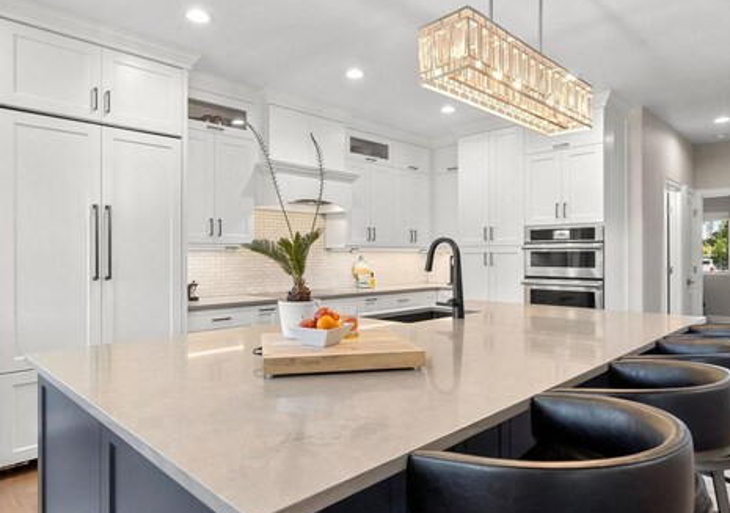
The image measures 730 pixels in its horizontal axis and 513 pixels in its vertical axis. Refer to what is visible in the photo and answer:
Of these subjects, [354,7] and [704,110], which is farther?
[704,110]

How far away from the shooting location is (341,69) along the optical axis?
3.94 meters

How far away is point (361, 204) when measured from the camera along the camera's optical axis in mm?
5372

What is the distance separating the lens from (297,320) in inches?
61.8

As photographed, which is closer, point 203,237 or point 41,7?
point 41,7

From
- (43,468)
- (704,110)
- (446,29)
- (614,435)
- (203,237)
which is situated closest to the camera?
(614,435)

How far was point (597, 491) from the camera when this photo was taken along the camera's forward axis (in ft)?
2.40

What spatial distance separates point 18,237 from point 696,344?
3.36 meters

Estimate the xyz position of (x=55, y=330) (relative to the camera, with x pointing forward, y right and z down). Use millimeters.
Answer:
(2953, -1823, 438)

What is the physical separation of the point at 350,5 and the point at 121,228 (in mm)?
1967

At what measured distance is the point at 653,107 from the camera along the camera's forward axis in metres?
4.94

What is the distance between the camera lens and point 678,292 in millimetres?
6121

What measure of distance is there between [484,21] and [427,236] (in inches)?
168

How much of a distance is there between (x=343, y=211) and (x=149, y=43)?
2319mm

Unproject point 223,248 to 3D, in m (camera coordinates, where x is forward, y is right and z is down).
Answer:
(4.19, -1.17, -0.06)

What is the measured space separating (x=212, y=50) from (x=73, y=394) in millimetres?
2954

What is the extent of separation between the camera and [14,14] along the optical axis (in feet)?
9.25

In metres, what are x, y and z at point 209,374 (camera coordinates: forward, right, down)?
(1.37, -0.43, 0.32)

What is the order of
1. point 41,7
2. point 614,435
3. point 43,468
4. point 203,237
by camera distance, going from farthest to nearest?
point 203,237 → point 41,7 → point 43,468 → point 614,435

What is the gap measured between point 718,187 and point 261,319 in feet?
20.6

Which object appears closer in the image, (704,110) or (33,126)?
(33,126)

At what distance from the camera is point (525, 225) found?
499cm

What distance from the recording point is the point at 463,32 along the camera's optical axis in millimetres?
1969
